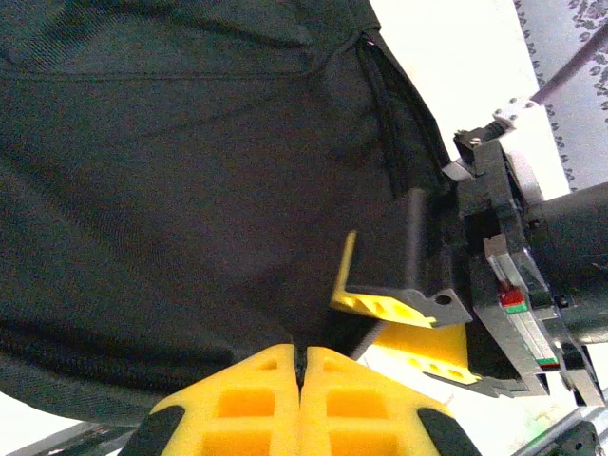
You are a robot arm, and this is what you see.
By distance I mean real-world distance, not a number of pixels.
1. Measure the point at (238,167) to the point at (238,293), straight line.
It comes to 9.0 centimeters.
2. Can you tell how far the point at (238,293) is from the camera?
25.0 centimeters from the camera.
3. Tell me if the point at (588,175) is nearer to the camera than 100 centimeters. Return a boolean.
true
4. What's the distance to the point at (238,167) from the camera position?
Somewhere near 27.1 centimeters.
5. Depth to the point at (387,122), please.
It's about 33.3 centimeters away.
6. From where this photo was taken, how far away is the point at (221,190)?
I'd say 26.0 centimeters.
